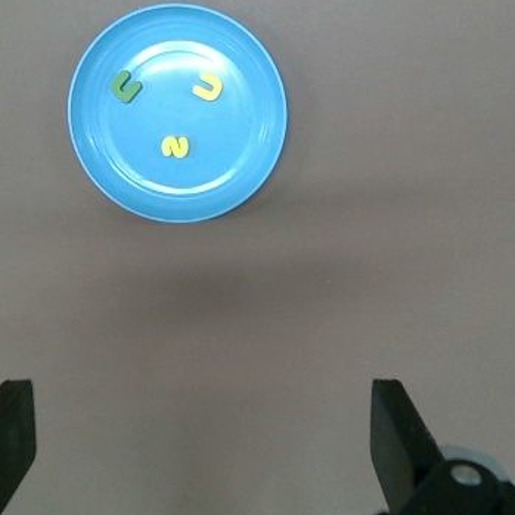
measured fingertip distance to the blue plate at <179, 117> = 38.9cm
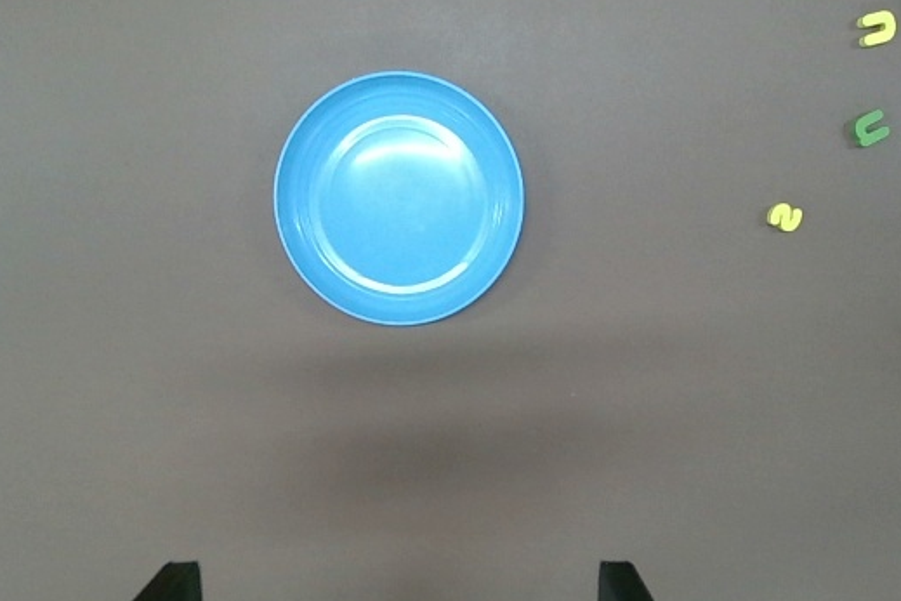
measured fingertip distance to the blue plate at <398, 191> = 41.6cm
